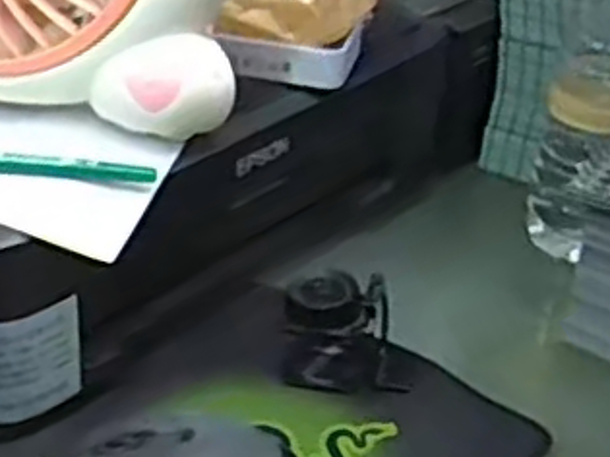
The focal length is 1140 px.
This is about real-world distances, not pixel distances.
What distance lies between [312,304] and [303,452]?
75mm

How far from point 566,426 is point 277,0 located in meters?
0.294

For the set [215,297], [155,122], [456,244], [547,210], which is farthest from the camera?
[456,244]

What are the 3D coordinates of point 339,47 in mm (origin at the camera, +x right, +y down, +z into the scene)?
(19, -100, 636)

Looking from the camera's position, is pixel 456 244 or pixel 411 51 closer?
pixel 411 51

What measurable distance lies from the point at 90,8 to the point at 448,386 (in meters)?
0.269

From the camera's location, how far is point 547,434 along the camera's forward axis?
0.591 m

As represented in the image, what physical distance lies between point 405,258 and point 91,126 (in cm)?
51.1

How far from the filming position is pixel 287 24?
26.91 inches

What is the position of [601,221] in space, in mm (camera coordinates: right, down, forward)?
(152, -3, 598)

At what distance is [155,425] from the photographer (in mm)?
526

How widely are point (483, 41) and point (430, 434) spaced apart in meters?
0.336

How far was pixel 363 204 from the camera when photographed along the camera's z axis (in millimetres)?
758

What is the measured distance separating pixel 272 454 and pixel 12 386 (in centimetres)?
13.1

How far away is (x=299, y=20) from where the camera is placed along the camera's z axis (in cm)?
68.0

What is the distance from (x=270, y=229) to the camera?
0.747m

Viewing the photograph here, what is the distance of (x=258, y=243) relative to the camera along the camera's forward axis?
29.43 inches

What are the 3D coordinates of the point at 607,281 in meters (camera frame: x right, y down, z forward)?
(0.159, 0.028, 0.616)

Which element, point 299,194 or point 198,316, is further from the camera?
point 299,194

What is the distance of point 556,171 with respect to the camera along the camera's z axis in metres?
0.712

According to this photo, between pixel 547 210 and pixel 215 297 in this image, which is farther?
pixel 547 210

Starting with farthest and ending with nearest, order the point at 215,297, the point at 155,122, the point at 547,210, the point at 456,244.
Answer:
the point at 456,244
the point at 547,210
the point at 215,297
the point at 155,122

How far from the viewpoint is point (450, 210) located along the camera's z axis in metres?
0.972
